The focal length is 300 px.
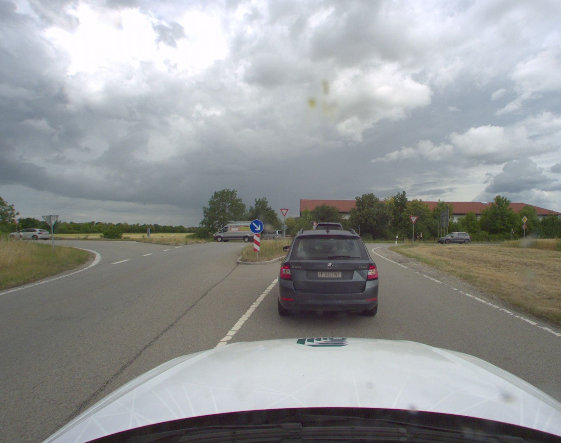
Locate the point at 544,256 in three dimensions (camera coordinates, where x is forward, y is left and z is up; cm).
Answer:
(1662, -1605, -211)

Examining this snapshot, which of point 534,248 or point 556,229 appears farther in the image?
point 556,229

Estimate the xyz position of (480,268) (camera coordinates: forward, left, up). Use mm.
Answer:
(11876, -8447, -1940)

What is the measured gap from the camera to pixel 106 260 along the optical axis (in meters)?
15.2

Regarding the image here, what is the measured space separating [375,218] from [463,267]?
38.1 metres

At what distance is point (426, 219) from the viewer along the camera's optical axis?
51136mm

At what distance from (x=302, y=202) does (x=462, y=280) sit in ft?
230

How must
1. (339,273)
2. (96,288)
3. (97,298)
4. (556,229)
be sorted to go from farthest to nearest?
(556,229) → (96,288) → (97,298) → (339,273)

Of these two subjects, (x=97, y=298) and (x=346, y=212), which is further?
(x=346, y=212)

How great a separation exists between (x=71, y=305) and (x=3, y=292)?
9.70 feet

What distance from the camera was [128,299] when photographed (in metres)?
6.92

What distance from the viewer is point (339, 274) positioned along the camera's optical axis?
4.53 metres

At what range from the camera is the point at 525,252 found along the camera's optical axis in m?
19.2

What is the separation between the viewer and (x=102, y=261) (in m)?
15.2

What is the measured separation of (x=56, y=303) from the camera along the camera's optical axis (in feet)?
22.3

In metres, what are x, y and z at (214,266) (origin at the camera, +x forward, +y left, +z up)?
(12.14, 2.42, -1.70)

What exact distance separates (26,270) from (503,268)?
18913mm

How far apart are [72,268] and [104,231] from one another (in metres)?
43.5

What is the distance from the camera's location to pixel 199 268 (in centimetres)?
1162

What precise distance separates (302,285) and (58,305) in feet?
16.8

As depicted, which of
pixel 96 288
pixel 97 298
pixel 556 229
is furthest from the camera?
pixel 556 229

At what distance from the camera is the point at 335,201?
78.7m

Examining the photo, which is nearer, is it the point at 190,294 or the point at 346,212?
the point at 190,294
